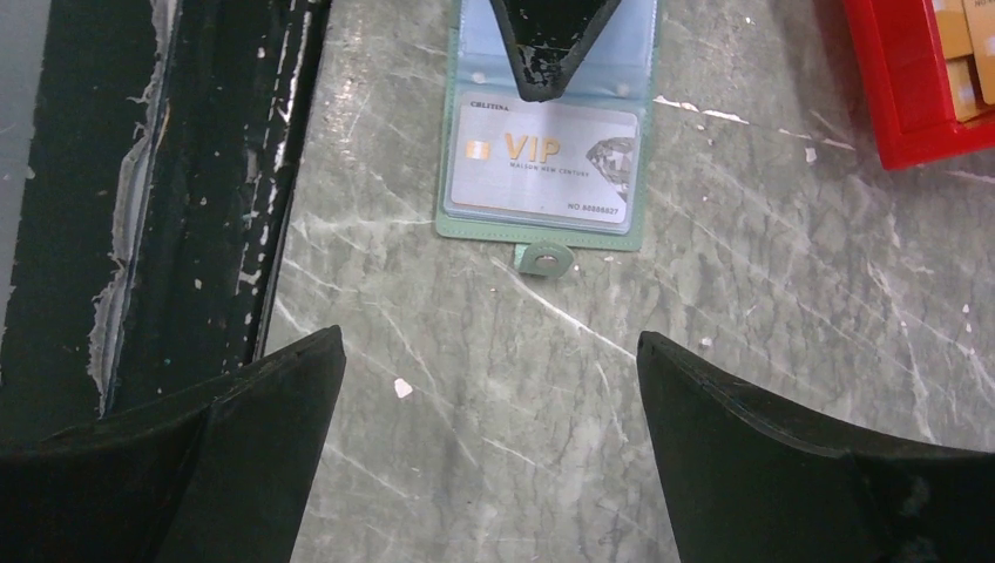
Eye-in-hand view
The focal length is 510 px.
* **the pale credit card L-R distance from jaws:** Right by 23 mm.
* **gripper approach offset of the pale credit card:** 124 mm.
